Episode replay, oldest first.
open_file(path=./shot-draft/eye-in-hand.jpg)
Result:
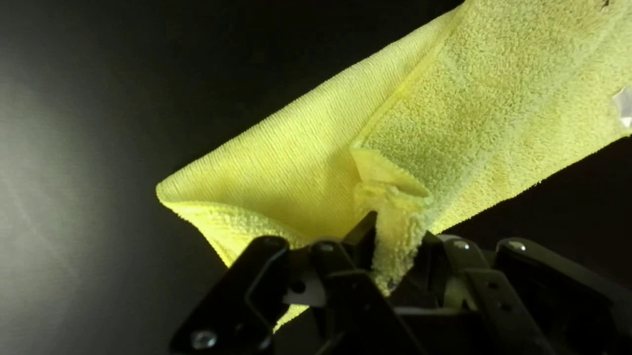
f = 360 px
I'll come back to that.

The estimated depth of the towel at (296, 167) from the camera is 21 cm.
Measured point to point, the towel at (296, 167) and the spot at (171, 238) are 10 cm apart.
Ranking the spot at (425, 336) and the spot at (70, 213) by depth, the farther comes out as the spot at (70, 213).
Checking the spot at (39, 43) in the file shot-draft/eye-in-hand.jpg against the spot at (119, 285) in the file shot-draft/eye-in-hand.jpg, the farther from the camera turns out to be the spot at (119, 285) in the file shot-draft/eye-in-hand.jpg.
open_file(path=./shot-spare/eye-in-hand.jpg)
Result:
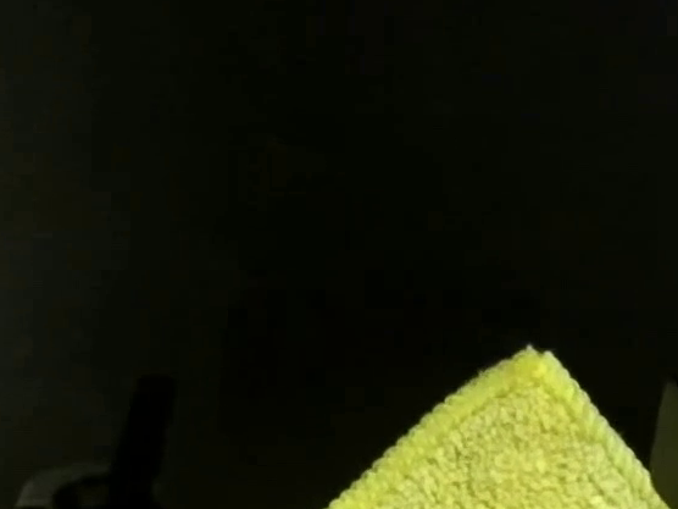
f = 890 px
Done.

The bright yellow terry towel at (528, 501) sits 19 cm from the camera.
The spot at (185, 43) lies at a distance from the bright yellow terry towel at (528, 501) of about 12 cm.
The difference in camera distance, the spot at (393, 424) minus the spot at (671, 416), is 3 cm.
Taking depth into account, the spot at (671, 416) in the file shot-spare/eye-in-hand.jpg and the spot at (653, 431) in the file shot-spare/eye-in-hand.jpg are 5 cm apart.
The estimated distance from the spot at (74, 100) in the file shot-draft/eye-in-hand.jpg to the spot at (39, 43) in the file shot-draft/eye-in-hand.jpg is 3 cm.
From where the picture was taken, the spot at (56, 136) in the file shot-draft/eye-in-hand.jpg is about 20 cm away.
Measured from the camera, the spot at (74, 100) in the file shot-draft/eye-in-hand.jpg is 20 cm away.
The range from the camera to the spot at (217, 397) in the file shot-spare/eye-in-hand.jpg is 18 cm.
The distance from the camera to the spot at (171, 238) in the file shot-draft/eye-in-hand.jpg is 23 cm.
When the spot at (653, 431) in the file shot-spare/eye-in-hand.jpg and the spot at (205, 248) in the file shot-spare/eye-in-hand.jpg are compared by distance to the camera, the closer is the spot at (205, 248) in the file shot-spare/eye-in-hand.jpg.
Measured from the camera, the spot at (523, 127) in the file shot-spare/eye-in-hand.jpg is 19 cm away.
